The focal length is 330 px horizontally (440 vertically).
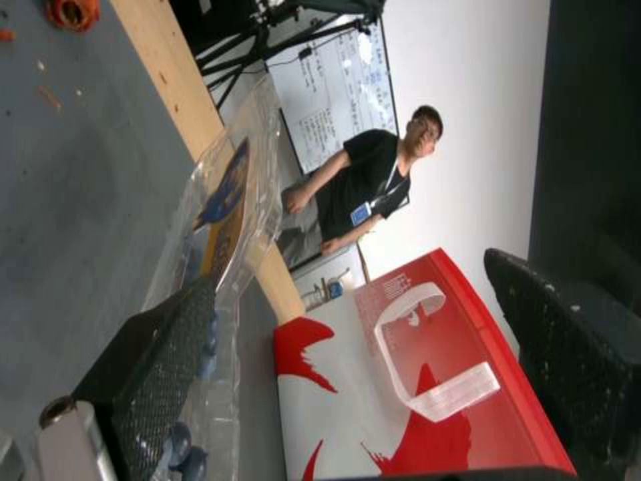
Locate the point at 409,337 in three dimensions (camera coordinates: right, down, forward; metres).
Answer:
(0.112, 0.087, 0.407)

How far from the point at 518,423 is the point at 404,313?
0.489ft

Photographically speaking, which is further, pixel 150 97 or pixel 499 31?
pixel 499 31

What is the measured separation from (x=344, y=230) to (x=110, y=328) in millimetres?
1761

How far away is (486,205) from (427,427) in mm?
3199

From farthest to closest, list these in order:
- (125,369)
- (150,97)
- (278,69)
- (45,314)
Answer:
1. (278,69)
2. (150,97)
3. (45,314)
4. (125,369)

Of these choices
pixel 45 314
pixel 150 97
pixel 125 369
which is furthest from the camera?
pixel 150 97

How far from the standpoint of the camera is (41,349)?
0.145 meters

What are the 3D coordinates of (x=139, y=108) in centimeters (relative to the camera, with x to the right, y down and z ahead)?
(-17.1, -9.7, 30.4)

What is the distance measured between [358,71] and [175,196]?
251.2cm

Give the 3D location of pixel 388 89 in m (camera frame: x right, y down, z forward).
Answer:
(0.561, -0.959, 2.666)

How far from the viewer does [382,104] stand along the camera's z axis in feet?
8.863

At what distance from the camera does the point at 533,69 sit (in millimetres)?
2712

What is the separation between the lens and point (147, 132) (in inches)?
11.99

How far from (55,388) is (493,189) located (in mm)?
3463

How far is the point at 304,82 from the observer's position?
2.578m

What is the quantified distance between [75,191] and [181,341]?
158 mm

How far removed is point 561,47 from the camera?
2.597 meters

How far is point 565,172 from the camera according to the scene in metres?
2.932

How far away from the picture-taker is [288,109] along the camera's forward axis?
2662mm

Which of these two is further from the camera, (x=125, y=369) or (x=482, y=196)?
(x=482, y=196)

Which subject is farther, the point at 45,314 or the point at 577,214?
the point at 577,214

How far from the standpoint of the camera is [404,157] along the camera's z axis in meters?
1.858
